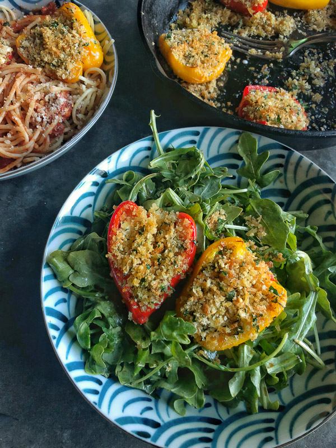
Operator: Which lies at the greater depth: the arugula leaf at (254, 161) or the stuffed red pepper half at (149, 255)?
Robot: That's the arugula leaf.
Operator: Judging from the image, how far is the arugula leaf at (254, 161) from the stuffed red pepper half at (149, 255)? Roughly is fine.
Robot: It comes to 13 centimetres.
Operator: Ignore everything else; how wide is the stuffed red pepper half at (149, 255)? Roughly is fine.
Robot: I'd say 6 centimetres.
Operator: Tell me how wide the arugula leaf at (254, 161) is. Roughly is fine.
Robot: Looks like 3 centimetres.
